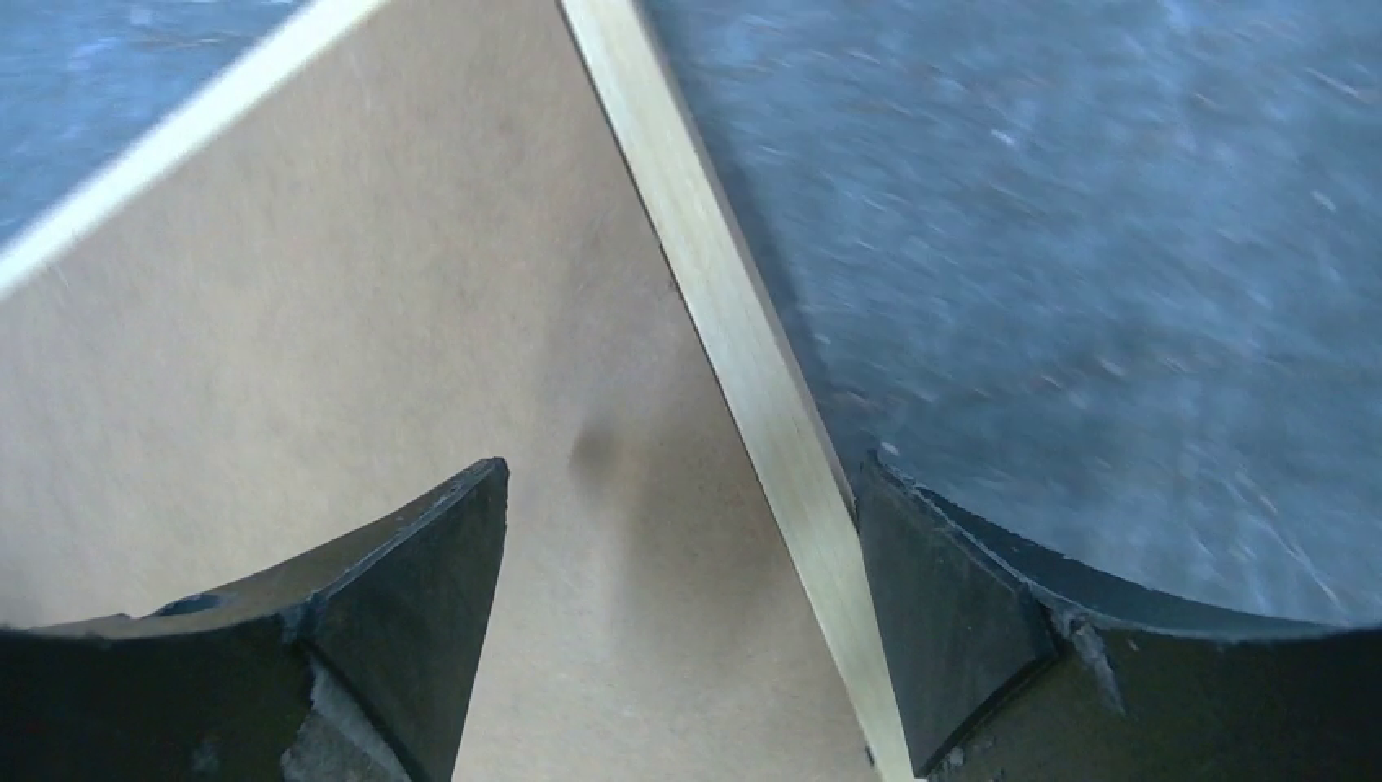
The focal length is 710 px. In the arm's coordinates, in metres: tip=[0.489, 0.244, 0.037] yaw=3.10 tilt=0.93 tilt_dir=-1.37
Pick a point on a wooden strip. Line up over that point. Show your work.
Wooden strip: at (673, 178)
Where the gripper would land: (704, 464)
Error right in the image ≈ -0.006 m
Error up in the image ≈ 0.067 m
Image right, in the arm's axes = (cos(yaw), sin(yaw)) = (cos(3.10), sin(3.10)) = (-0.999, 0.042)
Image up, in the arm's axes = (-sin(yaw), cos(yaw)) = (-0.042, -0.999)
Move = error right × image right + error up × image up = -0.006 × (-0.999, 0.042) + 0.067 × (-0.042, -0.999) = (0.003, -0.067) m
Target = tip + move = (0.489, 0.244) + (0.003, -0.067) = (0.492, 0.177) m
Length of the move = √(0.003² + (-0.067)²) = 0.067 m
Already lined up (within 0.02 m)? 0.067 ≥ 0.02, so no
